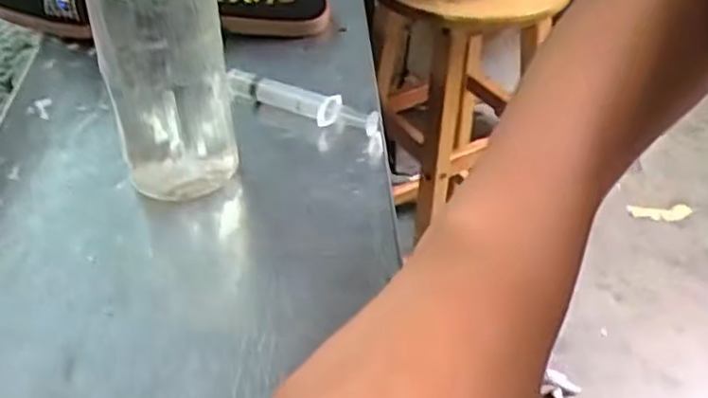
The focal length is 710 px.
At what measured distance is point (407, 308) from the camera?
246mm

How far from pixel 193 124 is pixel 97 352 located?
13.1 cm

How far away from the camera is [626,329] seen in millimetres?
1255

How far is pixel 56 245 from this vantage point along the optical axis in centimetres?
38.2

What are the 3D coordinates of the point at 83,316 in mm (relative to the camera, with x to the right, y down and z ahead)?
(-132, 57, 348)

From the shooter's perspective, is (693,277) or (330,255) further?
(693,277)

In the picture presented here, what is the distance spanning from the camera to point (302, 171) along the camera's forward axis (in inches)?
17.08

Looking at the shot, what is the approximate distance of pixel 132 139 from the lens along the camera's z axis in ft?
1.268

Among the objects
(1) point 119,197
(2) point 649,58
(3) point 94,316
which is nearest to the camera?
(2) point 649,58

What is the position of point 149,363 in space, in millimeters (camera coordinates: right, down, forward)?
(-95, 76, 331)

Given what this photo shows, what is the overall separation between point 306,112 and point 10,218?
0.615 feet

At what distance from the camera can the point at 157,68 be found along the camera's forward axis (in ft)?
1.174

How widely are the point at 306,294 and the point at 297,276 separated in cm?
1.3

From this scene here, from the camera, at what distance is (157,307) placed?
354 mm

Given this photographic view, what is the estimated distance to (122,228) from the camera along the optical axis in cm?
39.2

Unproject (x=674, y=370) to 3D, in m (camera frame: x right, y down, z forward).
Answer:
(0.544, 0.290, 1.210)

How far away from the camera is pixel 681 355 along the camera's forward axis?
4.101ft

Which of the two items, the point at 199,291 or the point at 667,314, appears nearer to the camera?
the point at 199,291

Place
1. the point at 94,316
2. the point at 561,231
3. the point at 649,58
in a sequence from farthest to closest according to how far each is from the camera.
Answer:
the point at 94,316, the point at 649,58, the point at 561,231

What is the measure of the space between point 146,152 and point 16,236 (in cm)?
8.2

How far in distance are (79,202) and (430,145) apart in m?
0.780

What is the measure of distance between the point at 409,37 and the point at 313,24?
0.940m

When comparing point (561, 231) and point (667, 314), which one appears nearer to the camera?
point (561, 231)
